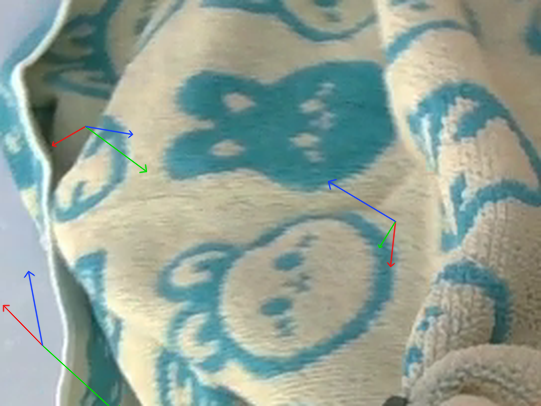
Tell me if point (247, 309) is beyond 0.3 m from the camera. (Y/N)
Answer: N
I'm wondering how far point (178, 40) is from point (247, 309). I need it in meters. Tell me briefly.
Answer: The Euclidean distance from point (247, 309) to point (178, 40) measures 0.10 m.
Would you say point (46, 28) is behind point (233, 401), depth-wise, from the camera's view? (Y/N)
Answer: Y
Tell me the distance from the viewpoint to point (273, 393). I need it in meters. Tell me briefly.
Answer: The distance between the lens and point (273, 393) is 0.21 m.
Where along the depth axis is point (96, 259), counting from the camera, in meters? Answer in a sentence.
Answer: In this image, the depth of point (96, 259) is roughly 0.26 m.
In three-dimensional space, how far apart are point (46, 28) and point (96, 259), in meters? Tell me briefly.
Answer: Point (46, 28) and point (96, 259) are 0.09 m apart.
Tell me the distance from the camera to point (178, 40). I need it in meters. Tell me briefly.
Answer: The depth at point (178, 40) is 0.28 m.
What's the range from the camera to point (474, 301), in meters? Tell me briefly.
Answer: Point (474, 301) sits 0.15 m from the camera.
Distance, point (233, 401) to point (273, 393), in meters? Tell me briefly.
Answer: Point (233, 401) and point (273, 393) sit about 0.04 m from each other.
